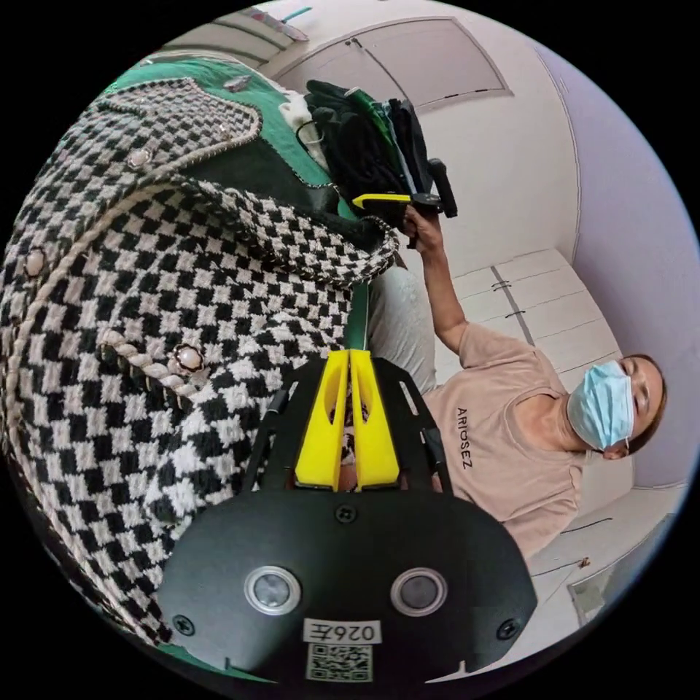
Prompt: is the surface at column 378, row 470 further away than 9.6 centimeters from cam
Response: Nope.

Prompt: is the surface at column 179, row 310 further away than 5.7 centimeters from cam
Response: Yep.

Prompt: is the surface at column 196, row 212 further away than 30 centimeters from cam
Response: Nope.

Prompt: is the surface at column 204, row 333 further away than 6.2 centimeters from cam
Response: Yep.

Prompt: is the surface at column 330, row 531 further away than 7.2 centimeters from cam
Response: Nope.

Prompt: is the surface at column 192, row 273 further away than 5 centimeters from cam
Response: Yep.

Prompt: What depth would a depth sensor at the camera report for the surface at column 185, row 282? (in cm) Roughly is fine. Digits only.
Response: 12

